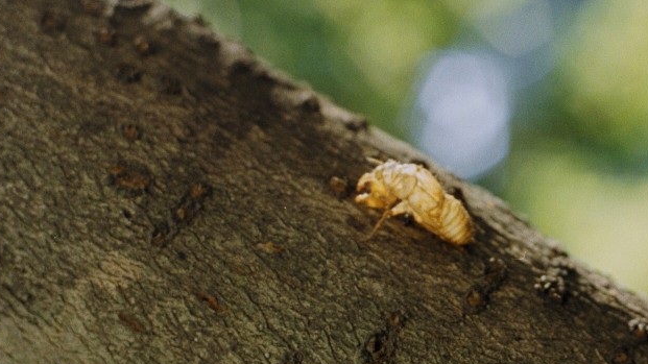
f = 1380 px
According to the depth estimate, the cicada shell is 28.7 cm from the camera.
